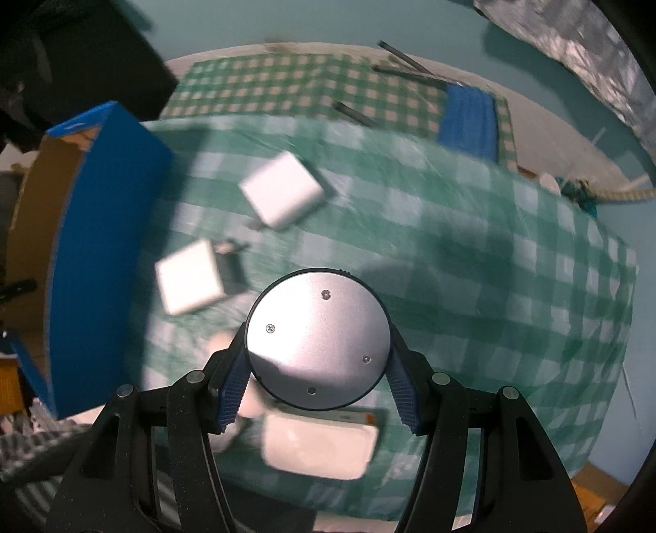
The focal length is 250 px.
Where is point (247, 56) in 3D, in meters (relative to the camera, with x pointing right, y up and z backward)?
(-0.248, 0.744, -0.644)

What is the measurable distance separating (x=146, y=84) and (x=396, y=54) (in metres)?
0.935

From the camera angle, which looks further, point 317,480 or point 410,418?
point 317,480

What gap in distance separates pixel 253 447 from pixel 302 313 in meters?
0.190

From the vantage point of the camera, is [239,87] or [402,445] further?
[239,87]

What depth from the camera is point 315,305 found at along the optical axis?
0.098 m

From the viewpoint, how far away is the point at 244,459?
18.9cm

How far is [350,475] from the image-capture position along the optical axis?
154 mm

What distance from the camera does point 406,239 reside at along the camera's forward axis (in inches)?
7.89

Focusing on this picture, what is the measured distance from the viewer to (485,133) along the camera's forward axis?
1.382 feet

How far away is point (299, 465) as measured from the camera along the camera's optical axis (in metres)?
0.160

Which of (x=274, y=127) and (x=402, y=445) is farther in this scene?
(x=274, y=127)

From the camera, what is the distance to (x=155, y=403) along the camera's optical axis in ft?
0.202

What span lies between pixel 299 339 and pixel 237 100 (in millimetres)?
812

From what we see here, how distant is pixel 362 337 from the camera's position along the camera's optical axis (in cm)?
9.6

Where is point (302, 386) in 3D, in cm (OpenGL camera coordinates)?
(-0.6, -4.8, -9.4)

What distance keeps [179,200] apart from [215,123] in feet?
0.319
